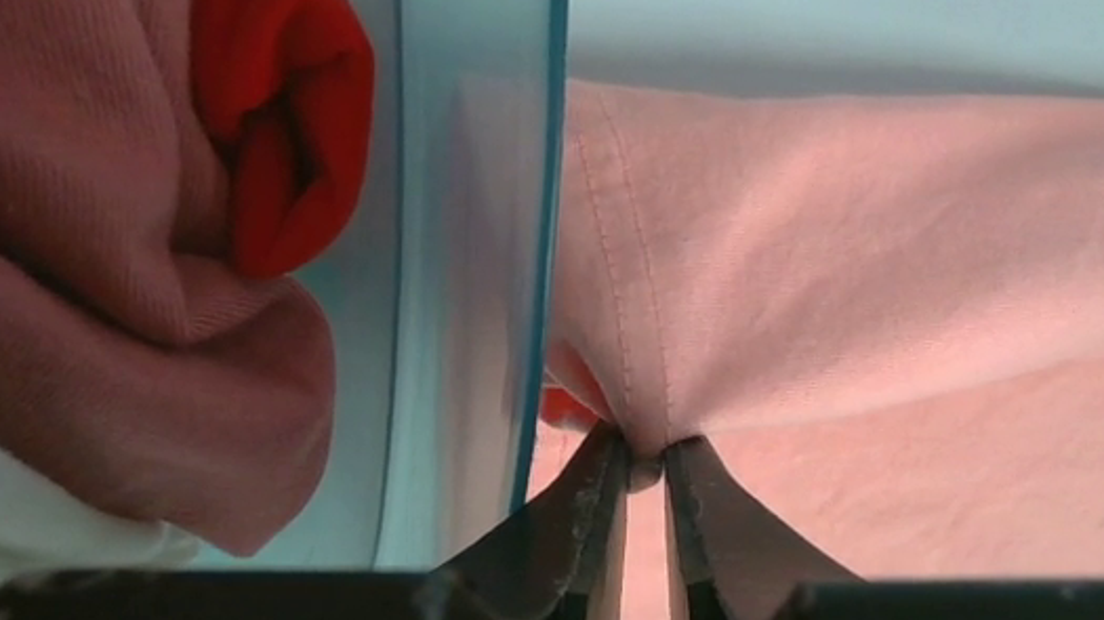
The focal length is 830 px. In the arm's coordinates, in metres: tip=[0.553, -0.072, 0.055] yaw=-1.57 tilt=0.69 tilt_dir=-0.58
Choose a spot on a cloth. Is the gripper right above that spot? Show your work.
Cloth: at (150, 162)
Spot straight below the gripper: (617, 410)
Error right in the image ≈ -0.069 m
Error up in the image ≈ 0.051 m
Image right, in the arm's axes = (cos(yaw), sin(yaw)) = (cos(-1.57), sin(-1.57)) = (0.001, -1.000)
Image up, in the arm's axes = (-sin(yaw), cos(yaw)) = (1.000, 0.001)
Move = error right · image right + error up · image up = -0.069 · (0.001, -1.000) + 0.051 · (1.000, 0.001) = (0.051, 0.069) m
New position = tip + move = (0.553, -0.072) + (0.051, 0.069) = (0.604, -0.003) m
Distance to move = √(0.051² + 0.069²) = 0.086 m
Lined up (within 0.02 m)? 0.086 ≥ 0.02, so no
